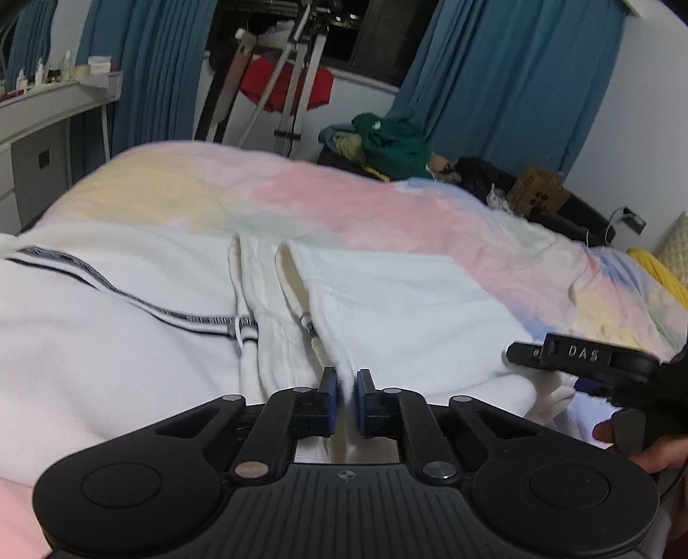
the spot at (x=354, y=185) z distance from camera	58.1 cm
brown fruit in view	no
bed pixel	(x=387, y=207)
